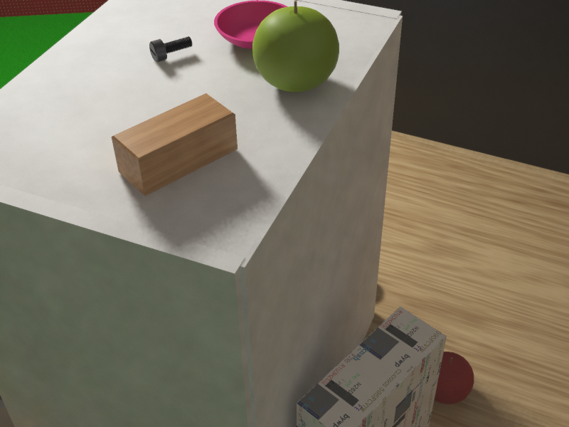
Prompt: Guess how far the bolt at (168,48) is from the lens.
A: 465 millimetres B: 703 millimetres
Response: B

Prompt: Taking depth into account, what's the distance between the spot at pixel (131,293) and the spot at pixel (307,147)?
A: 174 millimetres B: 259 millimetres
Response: A

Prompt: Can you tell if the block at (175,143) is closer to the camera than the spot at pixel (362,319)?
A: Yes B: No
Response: A

